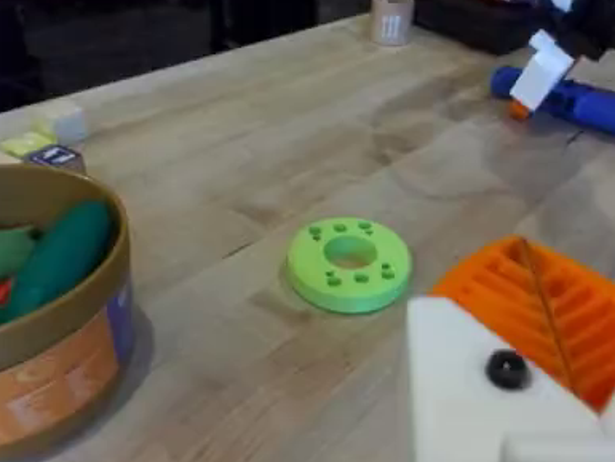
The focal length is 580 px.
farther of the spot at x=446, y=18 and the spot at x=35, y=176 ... The spot at x=446, y=18.
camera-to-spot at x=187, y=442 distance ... 12.3 inches.
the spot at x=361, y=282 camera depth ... 15.7 inches.
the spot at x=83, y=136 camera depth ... 22.2 inches.
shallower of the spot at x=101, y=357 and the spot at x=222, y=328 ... The spot at x=101, y=357.
